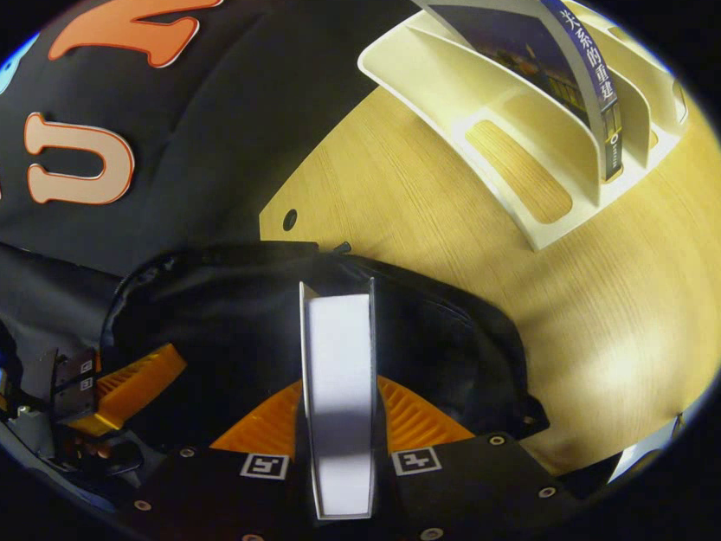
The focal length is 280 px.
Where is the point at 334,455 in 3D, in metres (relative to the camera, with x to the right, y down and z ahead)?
(-0.009, 0.103, 0.107)

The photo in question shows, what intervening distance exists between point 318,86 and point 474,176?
36.7 cm

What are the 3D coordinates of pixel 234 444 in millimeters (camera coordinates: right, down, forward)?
(-45, 75, 76)

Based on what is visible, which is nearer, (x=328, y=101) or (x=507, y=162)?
(x=507, y=162)

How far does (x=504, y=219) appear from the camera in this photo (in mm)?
282

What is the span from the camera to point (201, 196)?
1.923 feet

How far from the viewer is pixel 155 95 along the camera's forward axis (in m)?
0.279

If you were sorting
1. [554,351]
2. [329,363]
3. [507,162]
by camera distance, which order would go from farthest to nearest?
[507,162] → [554,351] → [329,363]

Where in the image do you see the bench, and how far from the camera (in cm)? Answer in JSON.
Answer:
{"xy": [430, 222], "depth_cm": 35.7}

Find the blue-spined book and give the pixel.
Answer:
[550,57]

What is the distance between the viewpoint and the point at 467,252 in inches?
12.37

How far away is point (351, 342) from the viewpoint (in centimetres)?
12.8

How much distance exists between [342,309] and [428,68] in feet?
1.043

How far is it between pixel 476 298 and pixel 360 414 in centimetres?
21.6

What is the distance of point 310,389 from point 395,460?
64 mm

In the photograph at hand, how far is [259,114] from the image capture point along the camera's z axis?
1.435 feet

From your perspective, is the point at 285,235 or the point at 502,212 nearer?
the point at 502,212

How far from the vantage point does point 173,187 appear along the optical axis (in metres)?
0.514

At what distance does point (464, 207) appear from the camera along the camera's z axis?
0.322 m
